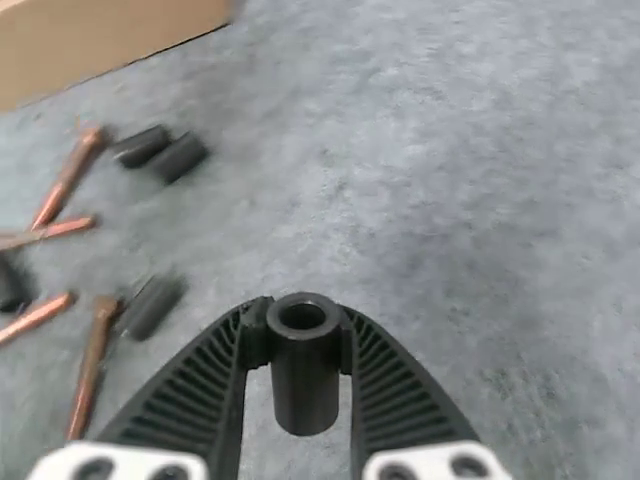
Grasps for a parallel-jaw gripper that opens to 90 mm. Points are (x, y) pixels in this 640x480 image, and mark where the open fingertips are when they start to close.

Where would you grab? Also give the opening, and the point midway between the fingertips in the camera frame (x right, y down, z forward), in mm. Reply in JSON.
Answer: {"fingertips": [[113, 350], [194, 274]], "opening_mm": 58, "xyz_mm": [-95, 39, 247]}

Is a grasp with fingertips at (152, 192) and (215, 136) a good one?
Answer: Yes

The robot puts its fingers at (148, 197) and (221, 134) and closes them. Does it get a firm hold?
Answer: Yes

